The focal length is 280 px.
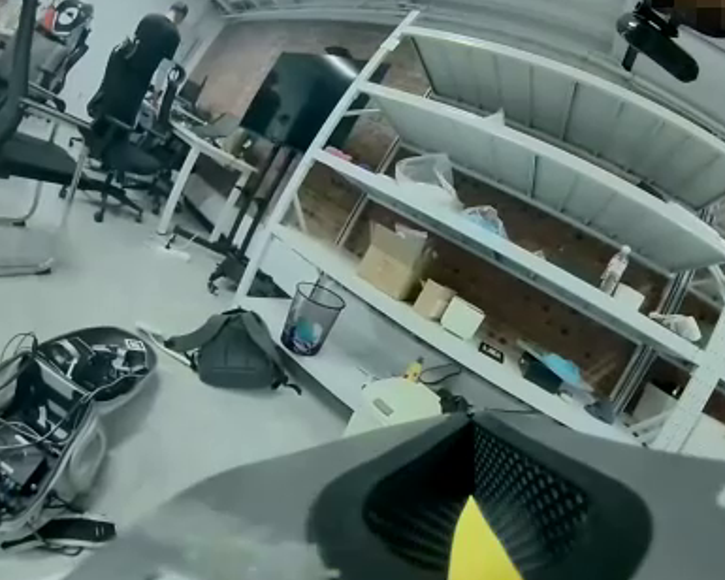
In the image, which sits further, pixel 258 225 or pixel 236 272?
pixel 258 225

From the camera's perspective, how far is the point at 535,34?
3.847 ft

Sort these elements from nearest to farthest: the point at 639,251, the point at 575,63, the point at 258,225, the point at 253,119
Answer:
the point at 639,251 → the point at 575,63 → the point at 253,119 → the point at 258,225

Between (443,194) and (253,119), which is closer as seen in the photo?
(443,194)

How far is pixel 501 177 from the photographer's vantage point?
1.305 m

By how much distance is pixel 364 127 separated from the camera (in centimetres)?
189.9

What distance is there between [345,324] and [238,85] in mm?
2820

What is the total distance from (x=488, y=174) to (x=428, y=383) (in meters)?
1.170

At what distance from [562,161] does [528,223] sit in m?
0.627

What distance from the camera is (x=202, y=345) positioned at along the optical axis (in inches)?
44.21

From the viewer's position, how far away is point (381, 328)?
66.22 inches

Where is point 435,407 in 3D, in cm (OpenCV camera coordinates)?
(22.9, 40.3, 91.0)

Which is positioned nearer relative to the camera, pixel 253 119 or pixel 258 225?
pixel 253 119

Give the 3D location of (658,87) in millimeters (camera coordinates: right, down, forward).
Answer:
(1603, -1207, 803)

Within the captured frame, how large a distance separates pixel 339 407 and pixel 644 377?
157.4 cm

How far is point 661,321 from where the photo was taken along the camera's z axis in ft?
2.222

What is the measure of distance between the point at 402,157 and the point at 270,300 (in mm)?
1157

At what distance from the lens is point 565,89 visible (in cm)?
84.2

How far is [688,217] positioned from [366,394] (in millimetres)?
1238

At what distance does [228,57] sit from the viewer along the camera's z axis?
2.904 meters

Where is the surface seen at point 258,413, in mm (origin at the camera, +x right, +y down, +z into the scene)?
(-406, 459, 1081)

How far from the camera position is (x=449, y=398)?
130.9 centimetres

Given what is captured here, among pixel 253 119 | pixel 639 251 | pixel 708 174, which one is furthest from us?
pixel 253 119
